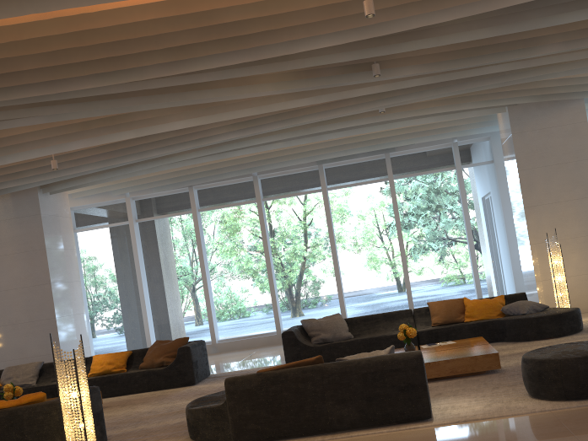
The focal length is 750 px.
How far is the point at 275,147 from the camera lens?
1268 cm

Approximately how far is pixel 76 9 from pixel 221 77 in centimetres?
171

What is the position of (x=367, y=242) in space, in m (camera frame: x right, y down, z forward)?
(1.51, 0.45, 15.36)

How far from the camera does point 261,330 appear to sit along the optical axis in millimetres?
15576

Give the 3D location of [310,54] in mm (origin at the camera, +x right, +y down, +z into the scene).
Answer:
(171, -1740, 7918)

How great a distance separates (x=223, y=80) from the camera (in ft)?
28.3

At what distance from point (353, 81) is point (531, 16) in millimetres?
2146

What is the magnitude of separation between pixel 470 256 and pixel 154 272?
21.7ft

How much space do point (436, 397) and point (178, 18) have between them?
427cm

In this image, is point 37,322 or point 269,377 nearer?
point 269,377

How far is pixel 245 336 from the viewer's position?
1554 cm

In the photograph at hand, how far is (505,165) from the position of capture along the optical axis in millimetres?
13580

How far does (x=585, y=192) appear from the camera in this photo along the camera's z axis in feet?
40.1

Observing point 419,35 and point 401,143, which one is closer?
point 419,35

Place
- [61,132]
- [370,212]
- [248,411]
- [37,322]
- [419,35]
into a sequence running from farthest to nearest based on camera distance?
[370,212]
[37,322]
[61,132]
[419,35]
[248,411]

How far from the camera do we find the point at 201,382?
35.7 feet

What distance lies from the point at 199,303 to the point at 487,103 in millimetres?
7392

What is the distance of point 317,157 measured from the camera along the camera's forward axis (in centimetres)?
1475

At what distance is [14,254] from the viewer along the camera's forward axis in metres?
13.6

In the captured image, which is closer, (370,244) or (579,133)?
(579,133)

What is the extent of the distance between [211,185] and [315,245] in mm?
2520

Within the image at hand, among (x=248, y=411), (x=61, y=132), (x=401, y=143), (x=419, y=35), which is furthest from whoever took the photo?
(x=401, y=143)

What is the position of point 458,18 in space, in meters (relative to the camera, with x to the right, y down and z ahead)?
(1.70, -2.08, 7.74)
